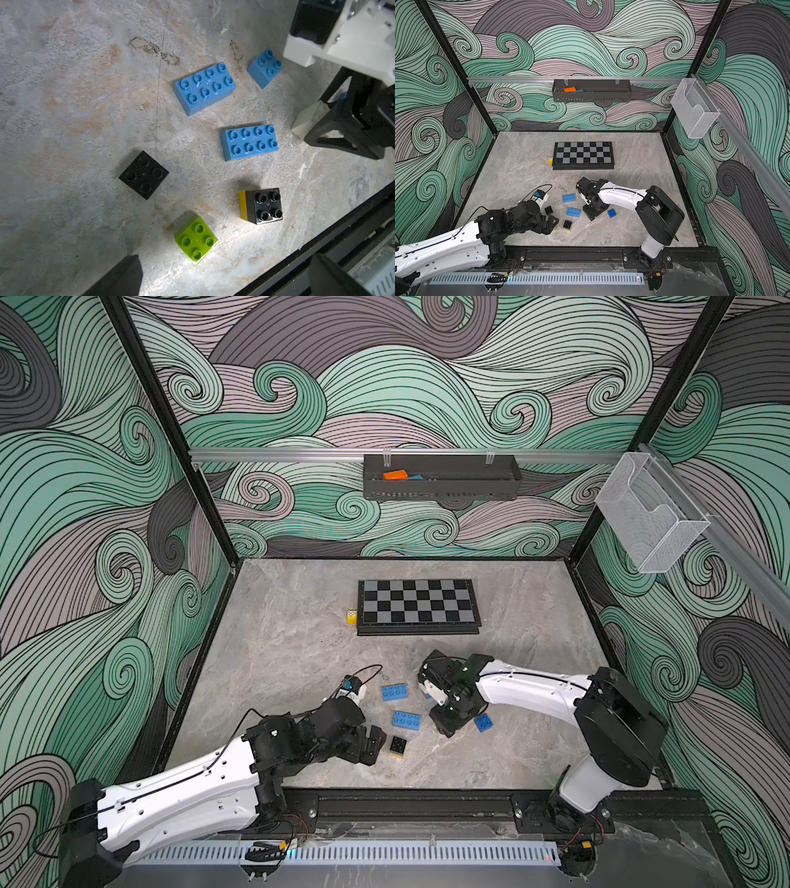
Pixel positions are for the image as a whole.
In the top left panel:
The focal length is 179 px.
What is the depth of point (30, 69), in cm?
16.6
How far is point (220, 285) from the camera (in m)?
0.195
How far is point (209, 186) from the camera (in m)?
0.205
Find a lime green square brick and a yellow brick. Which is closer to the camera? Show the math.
Lime green square brick: pixel (196, 241), depth ≈ 17.4 cm
Yellow brick: pixel (243, 205), depth ≈ 20.1 cm
Comparison: 17.4 < 20.1
Closer: lime green square brick
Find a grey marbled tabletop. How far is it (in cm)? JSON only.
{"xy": [55, 109], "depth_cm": 16.8}
